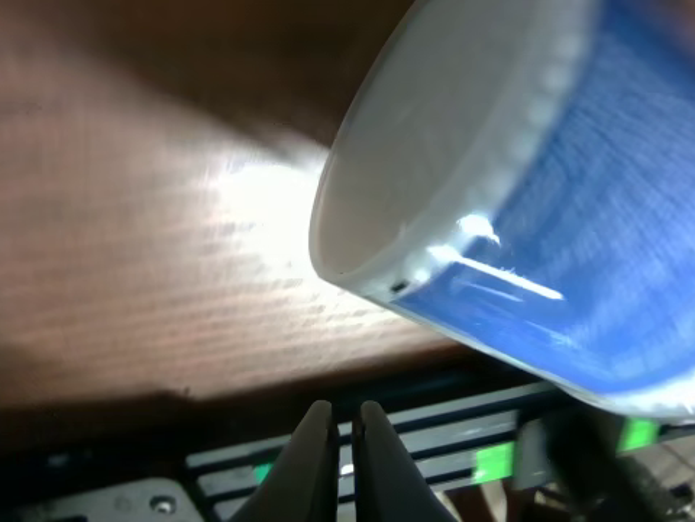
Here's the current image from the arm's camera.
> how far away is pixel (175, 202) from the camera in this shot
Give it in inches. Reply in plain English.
From the lens, pixel (175, 202) is about 5.3 inches away.
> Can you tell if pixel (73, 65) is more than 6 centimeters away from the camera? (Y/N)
Y
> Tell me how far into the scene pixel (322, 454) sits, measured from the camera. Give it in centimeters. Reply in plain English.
From where the picture was taken, pixel (322, 454) is about 7.1 centimeters away.
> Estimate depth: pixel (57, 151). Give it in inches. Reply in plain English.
In this image, the depth of pixel (57, 151) is roughly 4.8 inches.
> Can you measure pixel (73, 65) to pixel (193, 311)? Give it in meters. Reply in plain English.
Between pixel (73, 65) and pixel (193, 311), the distance is 0.079 meters.
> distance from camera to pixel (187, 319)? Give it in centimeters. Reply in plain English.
Pixel (187, 319) is at a depth of 15.8 centimeters.
